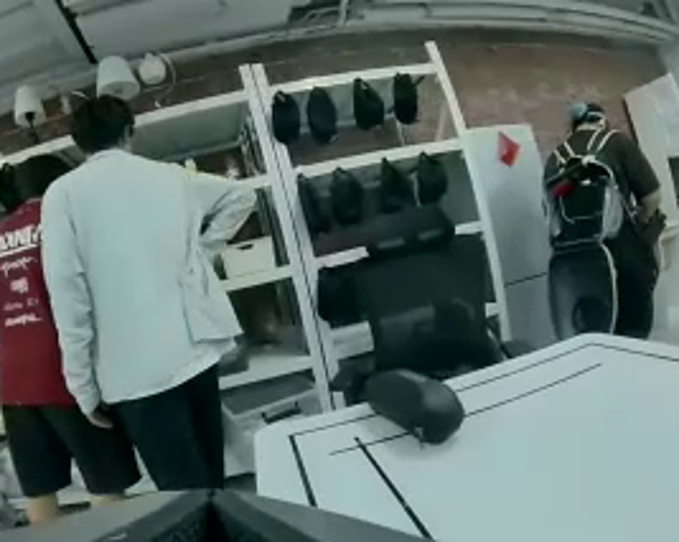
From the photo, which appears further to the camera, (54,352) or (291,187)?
(291,187)

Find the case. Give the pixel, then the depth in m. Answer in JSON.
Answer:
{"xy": [420, 403], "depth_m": 0.404}

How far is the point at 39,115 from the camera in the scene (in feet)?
4.959

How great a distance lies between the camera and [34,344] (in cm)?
92.3

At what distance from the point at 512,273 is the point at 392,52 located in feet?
5.893

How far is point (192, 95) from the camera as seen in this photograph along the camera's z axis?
2.312 meters

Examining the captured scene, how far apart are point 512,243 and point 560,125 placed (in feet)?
5.803

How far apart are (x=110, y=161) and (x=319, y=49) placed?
7.039 ft

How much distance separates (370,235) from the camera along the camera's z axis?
5.228ft

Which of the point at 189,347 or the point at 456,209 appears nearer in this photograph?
the point at 189,347

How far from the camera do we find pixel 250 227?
7.584ft

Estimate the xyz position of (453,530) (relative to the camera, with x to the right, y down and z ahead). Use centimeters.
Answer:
(9.6, 18.8, 26.1)

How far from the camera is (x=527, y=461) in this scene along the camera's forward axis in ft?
1.095

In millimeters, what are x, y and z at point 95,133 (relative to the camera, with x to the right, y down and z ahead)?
(-692, -429, 955)

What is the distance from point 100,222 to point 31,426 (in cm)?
75.9

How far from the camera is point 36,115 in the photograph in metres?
1.497

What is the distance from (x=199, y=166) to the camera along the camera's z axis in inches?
87.18

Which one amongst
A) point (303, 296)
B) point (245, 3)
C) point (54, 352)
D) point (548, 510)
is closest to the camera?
point (548, 510)
